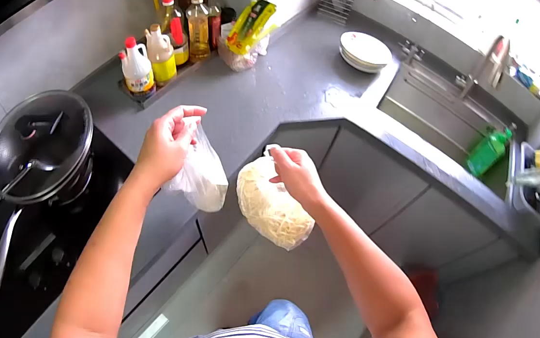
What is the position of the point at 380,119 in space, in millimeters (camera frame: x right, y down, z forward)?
(378, -161, 956)

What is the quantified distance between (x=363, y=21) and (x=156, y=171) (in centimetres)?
118.1

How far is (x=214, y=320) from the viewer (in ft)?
5.004

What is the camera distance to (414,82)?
1186mm

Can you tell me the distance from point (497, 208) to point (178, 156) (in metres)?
1.027

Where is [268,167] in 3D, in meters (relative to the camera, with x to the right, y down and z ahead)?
(-0.004, -0.003, 0.600)

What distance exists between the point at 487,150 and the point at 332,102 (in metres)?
0.759

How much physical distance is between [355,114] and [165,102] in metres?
0.609

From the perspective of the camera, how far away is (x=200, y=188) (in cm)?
57.9

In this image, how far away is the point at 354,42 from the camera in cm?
105.9

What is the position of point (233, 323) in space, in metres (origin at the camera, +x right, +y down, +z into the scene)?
(-0.205, 0.940, 1.625)

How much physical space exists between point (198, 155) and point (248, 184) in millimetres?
122

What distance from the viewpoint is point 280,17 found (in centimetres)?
112.5

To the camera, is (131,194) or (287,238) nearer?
(131,194)

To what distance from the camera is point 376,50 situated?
3.485 ft

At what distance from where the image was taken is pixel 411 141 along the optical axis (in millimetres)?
923

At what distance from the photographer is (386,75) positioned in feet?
3.534

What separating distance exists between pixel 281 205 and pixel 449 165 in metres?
0.686

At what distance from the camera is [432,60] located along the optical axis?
107.6 centimetres
